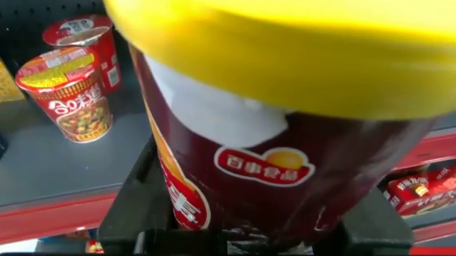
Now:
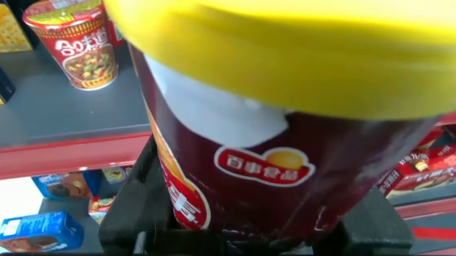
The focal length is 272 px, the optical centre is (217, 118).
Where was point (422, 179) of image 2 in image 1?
[423, 203]
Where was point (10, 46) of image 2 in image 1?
[3, 97]
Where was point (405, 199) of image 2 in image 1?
[407, 223]
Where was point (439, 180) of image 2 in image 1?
[440, 203]
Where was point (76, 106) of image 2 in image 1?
[71, 161]
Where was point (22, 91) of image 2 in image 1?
[15, 147]
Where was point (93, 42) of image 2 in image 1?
[87, 99]
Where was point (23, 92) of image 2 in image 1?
[16, 148]
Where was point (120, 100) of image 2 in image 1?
[115, 152]
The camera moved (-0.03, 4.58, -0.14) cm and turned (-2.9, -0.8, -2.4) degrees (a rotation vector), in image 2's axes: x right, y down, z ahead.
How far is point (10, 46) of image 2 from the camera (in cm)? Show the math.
Match in image 1: (3, 97)
Lens distortion: small
Corrected for the turn = (3, 97) rotated by (2.9, 0.8, 2.4) degrees = (9, 75)
Disparity in y = 75 - 46 = 29 px
Pixels from centre = 75 - 118 = -43 px
Depth = (focal length · move down - pixels from centre · move ahead) / disparity = (272 · 4.58 - (-43) · (-0.14)) / 29 = (1245.76 - 6.02) / 29 = 1239.74 / 29 = 42.7 cm
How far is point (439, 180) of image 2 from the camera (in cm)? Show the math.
Match in image 1: (440, 203)
Lens distortion: small
Corrected for the turn = (440, 203) rotated by (2.9, 0.8, 2.4) degrees = (439, 198)
Disparity in y = 198 - 180 = 18 px
Pixels from centre = 198 - 118 = 80 px
Depth = (focal length · move down - pixels from centre · move ahead) / disparity = (272 · 4.58 - 80 · (-0.14)) / 18 = (1245.76 - (-11.2)) / 18 = 1256.96 / 18 = 69.8 cm
